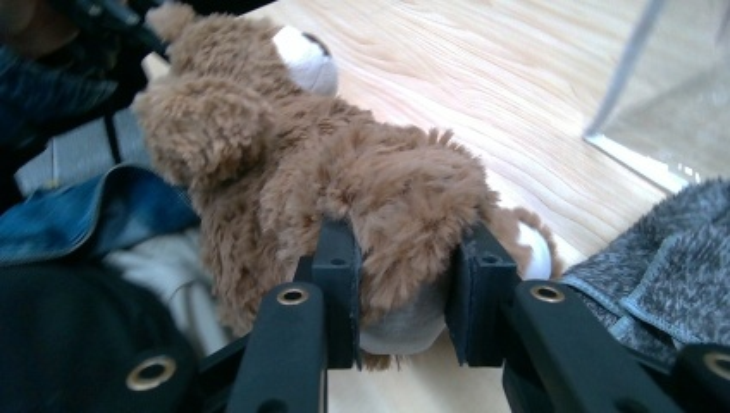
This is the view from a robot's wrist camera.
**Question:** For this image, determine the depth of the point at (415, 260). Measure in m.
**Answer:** The depth of the point at (415, 260) is 0.087 meters.

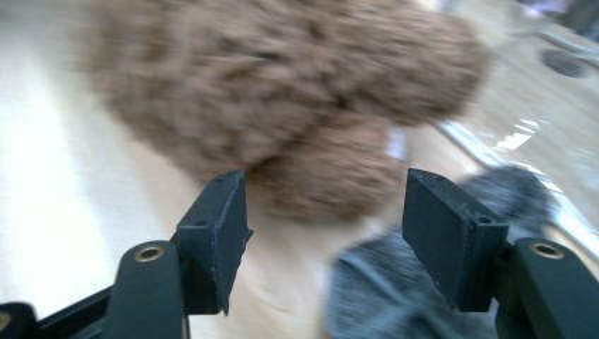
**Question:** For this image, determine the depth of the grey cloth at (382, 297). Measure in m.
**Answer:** The depth of the grey cloth at (382, 297) is 0.165 meters.

